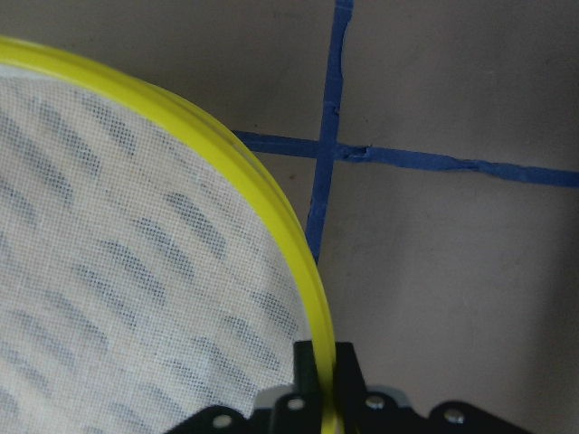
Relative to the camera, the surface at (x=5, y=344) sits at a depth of 6.1 in.
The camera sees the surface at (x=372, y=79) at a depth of 9.2 in.
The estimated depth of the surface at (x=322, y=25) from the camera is 8.9 in.
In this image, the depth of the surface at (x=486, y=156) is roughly 9.8 in.
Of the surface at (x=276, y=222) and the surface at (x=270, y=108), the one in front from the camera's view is the surface at (x=276, y=222).
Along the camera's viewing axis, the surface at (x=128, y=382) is 6.4 in out.
